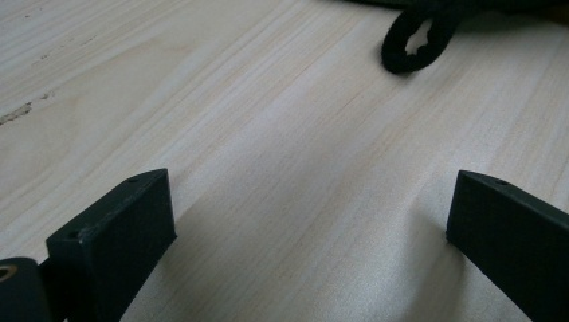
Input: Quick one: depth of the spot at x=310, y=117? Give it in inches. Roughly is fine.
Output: 5 inches
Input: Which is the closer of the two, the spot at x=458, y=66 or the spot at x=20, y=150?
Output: the spot at x=20, y=150
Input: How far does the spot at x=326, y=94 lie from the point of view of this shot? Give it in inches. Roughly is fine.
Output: 5 inches
